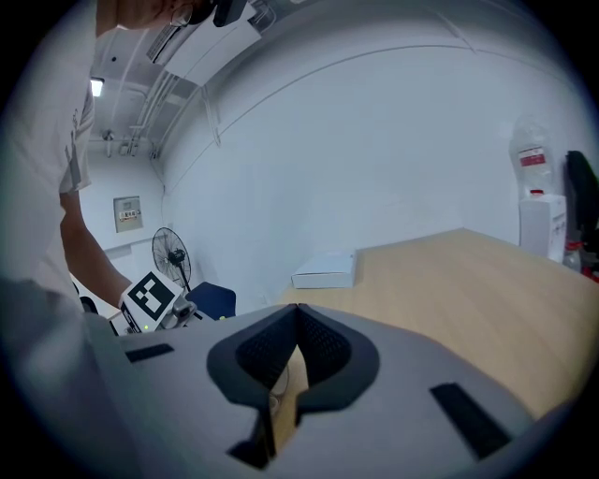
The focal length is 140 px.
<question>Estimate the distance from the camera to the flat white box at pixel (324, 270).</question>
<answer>52.5 cm</answer>
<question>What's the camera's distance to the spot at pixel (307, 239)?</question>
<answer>99.4 cm</answer>
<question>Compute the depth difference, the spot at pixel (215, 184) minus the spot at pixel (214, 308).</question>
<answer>55.7 cm</answer>
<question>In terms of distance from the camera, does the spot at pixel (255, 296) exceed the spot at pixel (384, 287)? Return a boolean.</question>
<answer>true</answer>
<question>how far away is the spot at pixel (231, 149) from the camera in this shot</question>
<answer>111.8 cm</answer>
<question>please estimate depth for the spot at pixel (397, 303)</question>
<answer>30.7 cm</answer>
